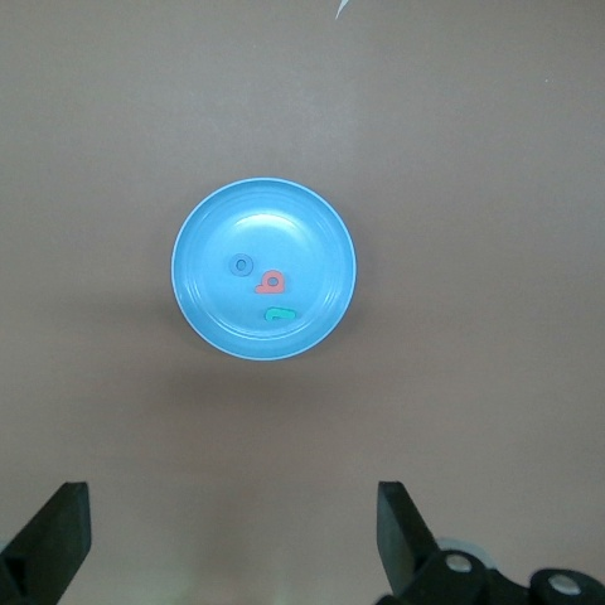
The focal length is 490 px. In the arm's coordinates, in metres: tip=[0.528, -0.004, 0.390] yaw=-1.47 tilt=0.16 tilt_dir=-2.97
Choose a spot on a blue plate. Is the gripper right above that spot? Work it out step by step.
Blue plate: at (264, 270)
Where the gripper would land: (251, 278)
Error right in the picture ≈ 0.014 m
Error up in the picture ≈ 0.009 m
Picture right, in the arm's axes = (cos(yaw), sin(yaw)) = (cos(-1.47), sin(-1.47)) = (0.101, -0.995)
Picture up, in the arm's axes = (-sin(yaw), cos(yaw)) = (0.995, 0.101)
Move = error right × picture right + error up × picture up = 0.014 × (0.101, -0.995) + 0.009 × (0.995, 0.101) = (0.010, -0.013) m
Goal = tip + move = (0.528, -0.004) + (0.010, -0.013) = (0.538, -0.017) m
Length of the move = √(0.010² + (-0.013)²) = 0.016 m
Lined up (within 0.02 m)? 0.016 < 0.02, so yes
